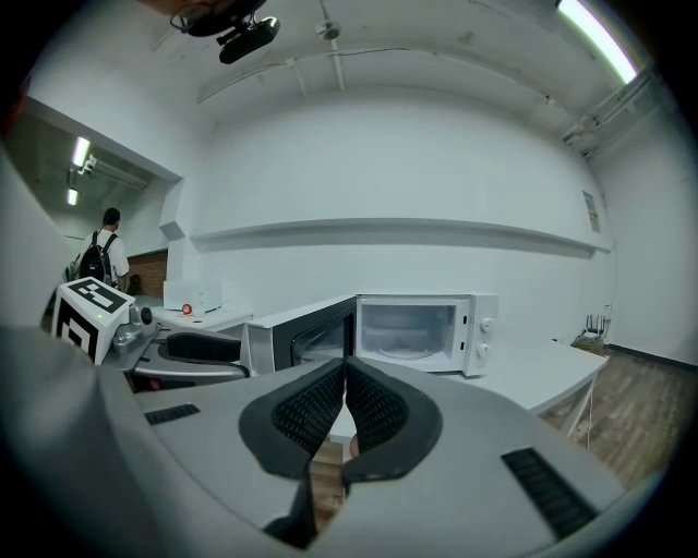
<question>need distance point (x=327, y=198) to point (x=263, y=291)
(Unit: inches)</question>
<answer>35.4 inches</answer>
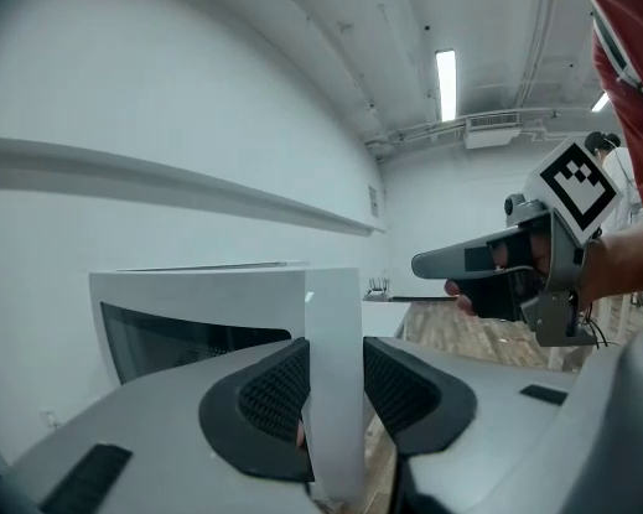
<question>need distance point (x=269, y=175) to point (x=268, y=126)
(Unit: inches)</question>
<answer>16.0 inches</answer>
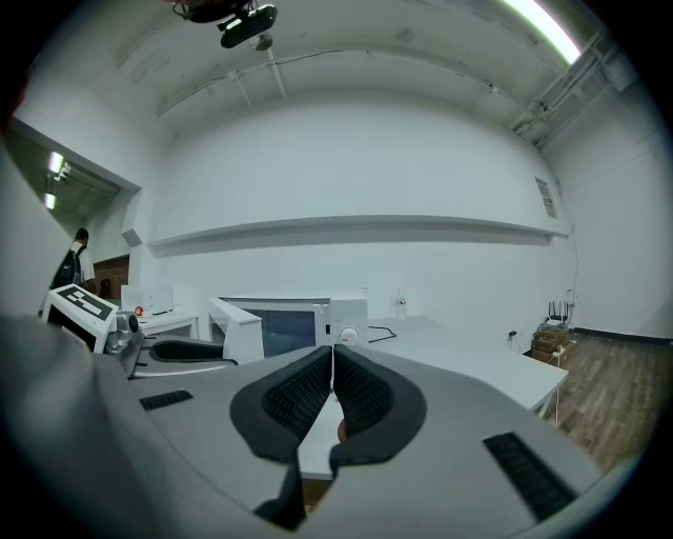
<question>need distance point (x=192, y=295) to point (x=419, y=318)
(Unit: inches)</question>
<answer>74.2 inches</answer>
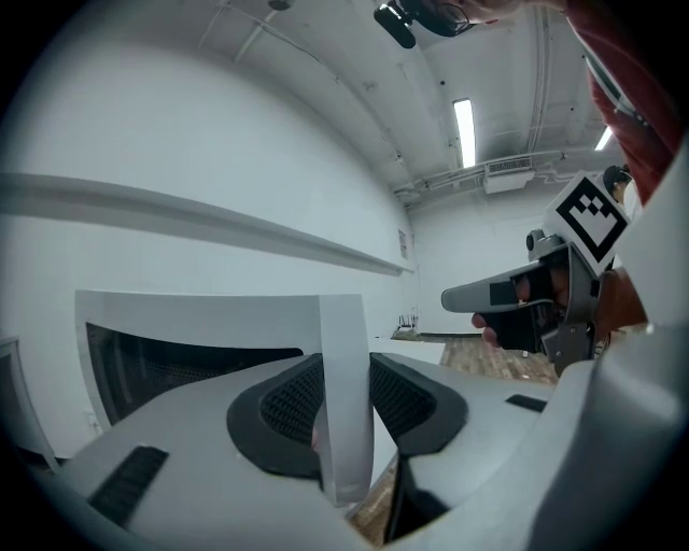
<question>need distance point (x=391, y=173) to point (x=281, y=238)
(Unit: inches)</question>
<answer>97.4 inches</answer>
